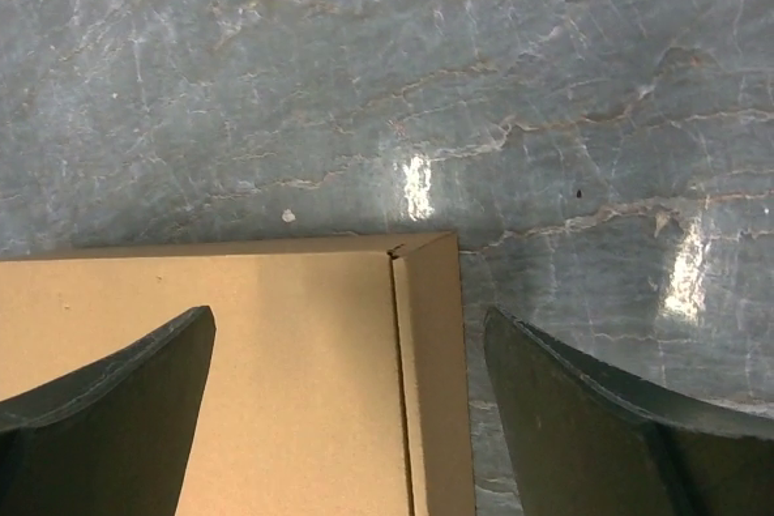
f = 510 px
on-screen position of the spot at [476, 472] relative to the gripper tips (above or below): below
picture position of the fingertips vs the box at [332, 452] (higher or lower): higher
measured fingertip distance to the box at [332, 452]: 6.2 centimetres
